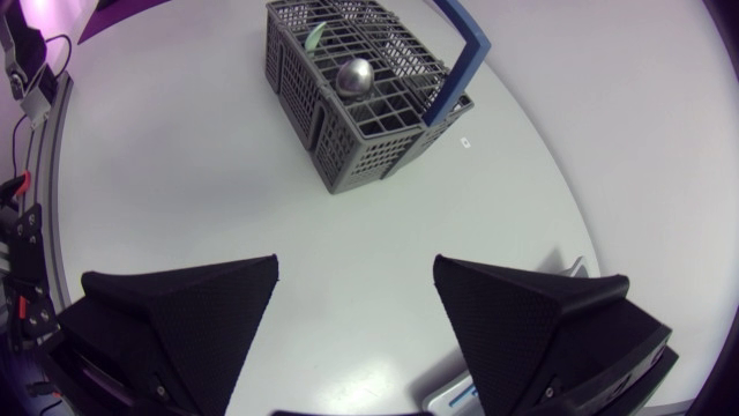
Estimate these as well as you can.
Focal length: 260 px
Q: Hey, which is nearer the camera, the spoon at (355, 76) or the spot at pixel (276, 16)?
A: Should be the spoon at (355, 76).
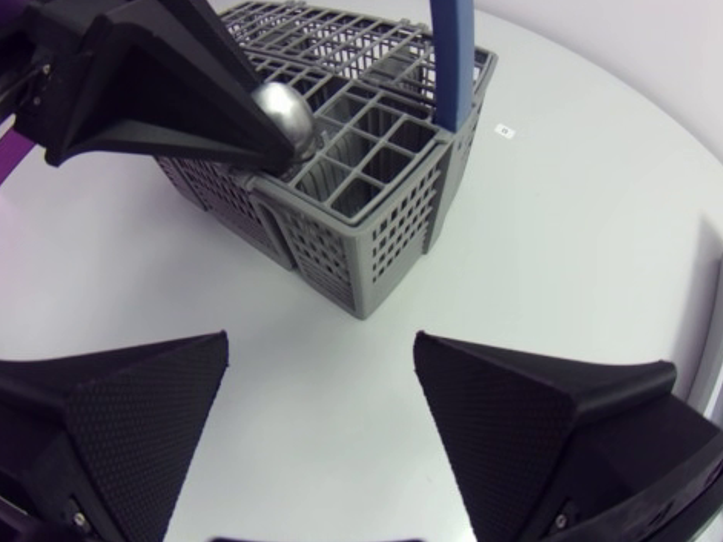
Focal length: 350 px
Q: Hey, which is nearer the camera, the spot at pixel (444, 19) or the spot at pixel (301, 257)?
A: Should be the spot at pixel (444, 19).
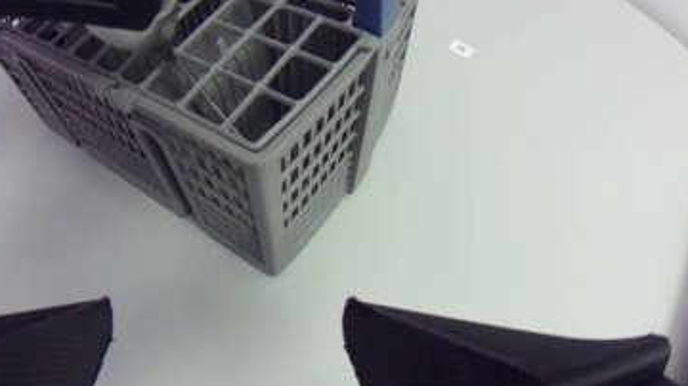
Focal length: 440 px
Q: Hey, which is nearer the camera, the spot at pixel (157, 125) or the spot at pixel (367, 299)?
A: Should be the spot at pixel (157, 125).
